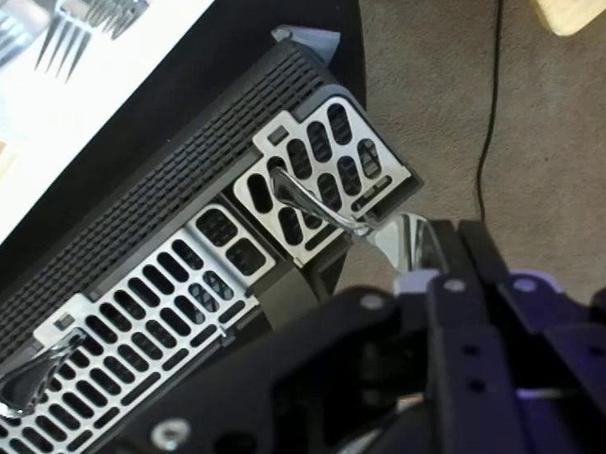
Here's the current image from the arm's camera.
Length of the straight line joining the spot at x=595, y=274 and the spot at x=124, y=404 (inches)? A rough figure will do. The 3D distance between the spot at x=595, y=274 and the spot at x=124, y=404 comes to 68in.
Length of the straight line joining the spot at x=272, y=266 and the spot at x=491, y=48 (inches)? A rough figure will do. The 3D distance between the spot at x=272, y=266 and the spot at x=491, y=48 comes to 44in.
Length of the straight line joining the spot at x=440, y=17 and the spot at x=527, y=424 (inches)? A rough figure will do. The 3D distance between the spot at x=440, y=17 and the spot at x=527, y=424 comes to 51in.
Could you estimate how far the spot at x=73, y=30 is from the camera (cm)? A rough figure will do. The spot at x=73, y=30 lies at roughly 41cm from the camera.
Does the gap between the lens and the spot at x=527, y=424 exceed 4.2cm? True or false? True
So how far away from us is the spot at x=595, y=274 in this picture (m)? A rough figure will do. Looking through the camera, the spot at x=595, y=274 is about 1.78m away.
